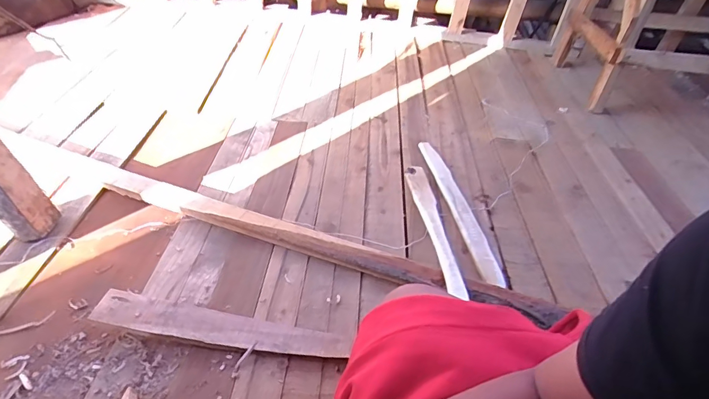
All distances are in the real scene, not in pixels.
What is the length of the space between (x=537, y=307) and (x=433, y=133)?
60.9 centimetres

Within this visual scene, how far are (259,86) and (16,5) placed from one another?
2.968 feet

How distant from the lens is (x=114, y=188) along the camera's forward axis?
89.8cm

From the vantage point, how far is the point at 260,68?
5.357 ft

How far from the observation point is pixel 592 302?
2.494 feet

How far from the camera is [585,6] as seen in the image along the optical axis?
57.62 inches

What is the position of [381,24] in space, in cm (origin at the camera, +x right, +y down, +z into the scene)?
(11.0, -70.9, 170.2)

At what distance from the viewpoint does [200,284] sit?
74.9 centimetres

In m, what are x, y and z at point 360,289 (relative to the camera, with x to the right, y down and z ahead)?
(0.011, 0.159, 0.746)

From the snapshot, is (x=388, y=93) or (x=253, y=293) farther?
(x=388, y=93)

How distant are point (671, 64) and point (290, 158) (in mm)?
1166

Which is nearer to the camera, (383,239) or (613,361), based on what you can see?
(613,361)

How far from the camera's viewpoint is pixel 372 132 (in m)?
1.162

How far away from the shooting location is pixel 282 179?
0.980 meters

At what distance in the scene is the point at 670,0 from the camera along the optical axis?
1.453 meters

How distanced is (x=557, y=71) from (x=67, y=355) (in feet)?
5.590

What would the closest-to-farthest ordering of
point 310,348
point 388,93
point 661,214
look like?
point 310,348
point 661,214
point 388,93

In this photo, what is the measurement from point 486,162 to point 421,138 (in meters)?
0.195

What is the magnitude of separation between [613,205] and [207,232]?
3.057 ft

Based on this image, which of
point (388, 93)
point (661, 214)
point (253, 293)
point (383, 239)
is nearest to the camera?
point (253, 293)

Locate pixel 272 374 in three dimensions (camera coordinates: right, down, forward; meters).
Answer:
(-0.122, 0.259, 0.623)

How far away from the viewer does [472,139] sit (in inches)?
46.37
